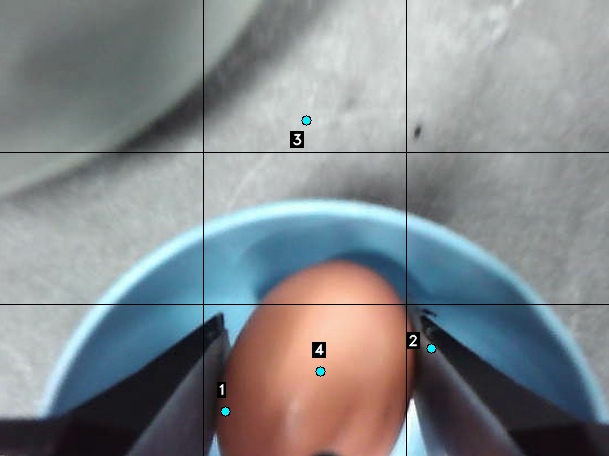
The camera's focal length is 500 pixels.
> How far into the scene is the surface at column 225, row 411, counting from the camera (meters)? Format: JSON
{"answer_m": 0.108}
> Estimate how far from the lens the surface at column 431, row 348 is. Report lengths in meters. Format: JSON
{"answer_m": 0.112}
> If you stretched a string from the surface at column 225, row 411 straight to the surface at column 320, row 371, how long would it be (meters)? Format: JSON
{"answer_m": 0.024}
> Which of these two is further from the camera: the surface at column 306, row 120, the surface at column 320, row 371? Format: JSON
{"answer": "surface at column 306, row 120"}
